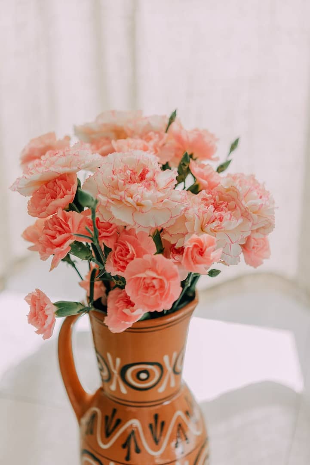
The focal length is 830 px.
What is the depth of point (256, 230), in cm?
68.6
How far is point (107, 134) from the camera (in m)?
0.771
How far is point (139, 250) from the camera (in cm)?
64.3
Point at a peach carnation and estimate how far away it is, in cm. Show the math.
Pixel: (135, 191)
Opposite edges: (92, 175), (181, 208)
Span in pixels = √((181 − 92)² + (208 − 175)²) = 95 px
True span ≈ 7.2 cm
Distance = focal length × true span / span in pixels = 830 × 7.2 / 95 = 62.9 cm
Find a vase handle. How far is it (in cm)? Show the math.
Pixel: (70, 368)
Opposite edges: (64, 319), (79, 420)
Span in pixels = √((79 − 64)² + (420 − 319)²) = 102 px
True span ≈ 9.6 cm
Distance = focal length × true span / span in pixels = 830 × 9.6 / 102 = 78.1 cm
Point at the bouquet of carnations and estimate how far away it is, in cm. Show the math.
Pixel: (137, 215)
Opposite edges: (24, 232), (273, 208)
Span in pixels = √((273 − 24)² + (232 − 208)²) = 250 px
True span ≈ 19.8 cm
Distance = focal length × true span / span in pixels = 830 × 19.8 / 250 = 65.7 cm
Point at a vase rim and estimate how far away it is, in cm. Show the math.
Pixel: (158, 320)
Opposite edges: (95, 317), (193, 310)
Span in pixels = √((193 − 95)² + (317 − 310)²) = 98 px
True span ≈ 8.5 cm
Distance = focal length × true span / span in pixels = 830 × 8.5 / 98 = 72.0 cm
